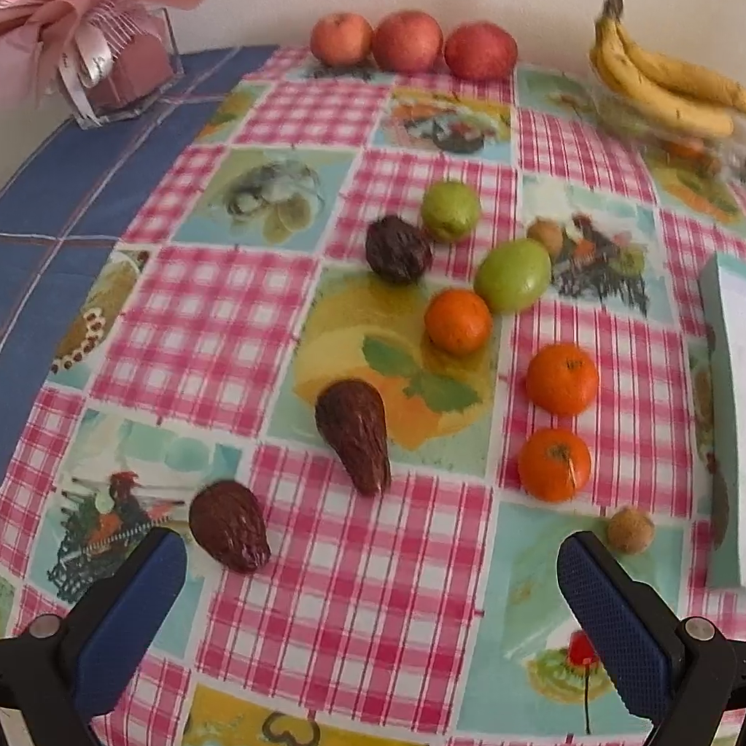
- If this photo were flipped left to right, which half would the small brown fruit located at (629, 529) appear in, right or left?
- left
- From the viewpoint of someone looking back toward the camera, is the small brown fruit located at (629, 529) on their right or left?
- left
